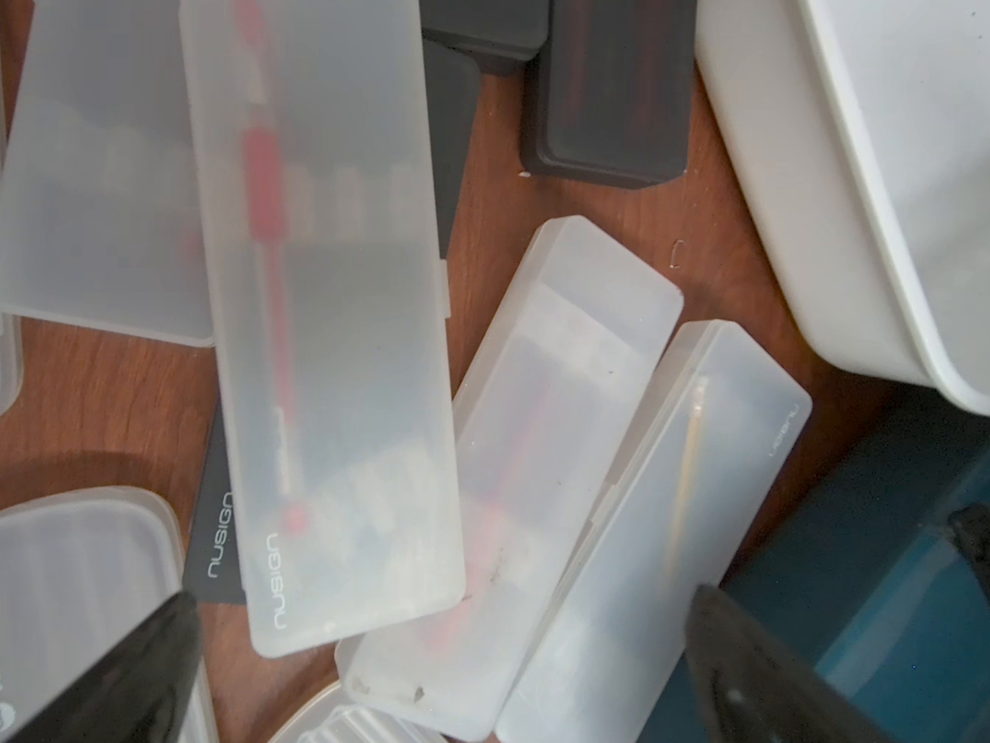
Operator: Which of the image's two halves, right or left, should you print if you want the frosted case near (300,10) out of the print?
Robot: right
Operator: Should the camera swing right or left to bring the frosted case near (300,10) toward the centre of the view?
Robot: left
